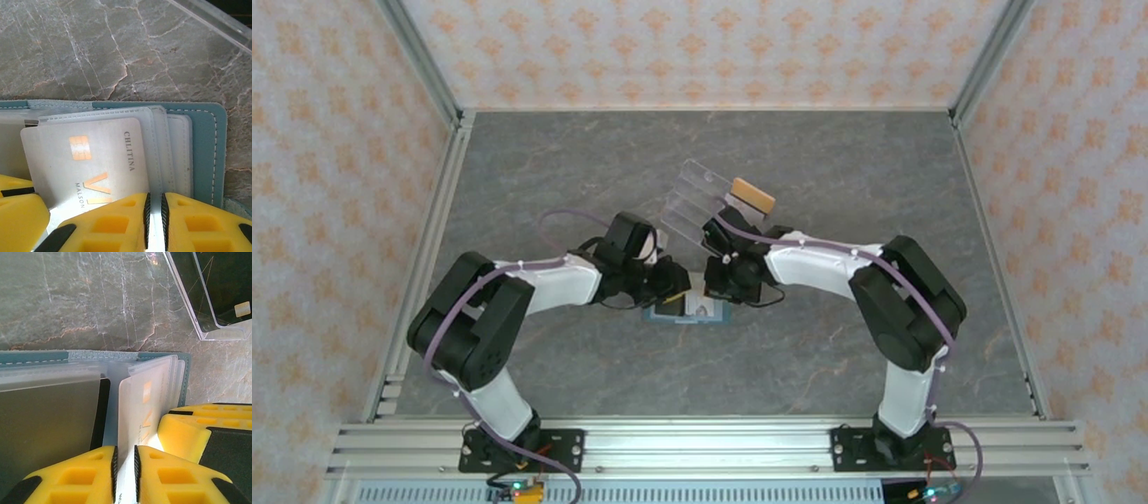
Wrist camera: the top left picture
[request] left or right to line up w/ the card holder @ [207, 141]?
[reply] Confirmed: right.
